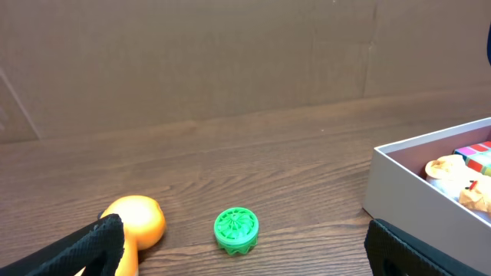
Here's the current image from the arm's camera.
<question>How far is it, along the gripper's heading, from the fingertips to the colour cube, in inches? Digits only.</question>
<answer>7.7</answer>
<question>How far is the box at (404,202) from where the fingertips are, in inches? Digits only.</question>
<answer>8.8</answer>
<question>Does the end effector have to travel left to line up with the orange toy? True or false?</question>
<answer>true</answer>
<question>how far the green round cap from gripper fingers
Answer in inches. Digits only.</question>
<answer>7.8</answer>
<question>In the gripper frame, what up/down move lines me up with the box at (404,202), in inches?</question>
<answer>3.7 down</answer>
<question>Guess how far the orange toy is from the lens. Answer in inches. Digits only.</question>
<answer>10.7</answer>
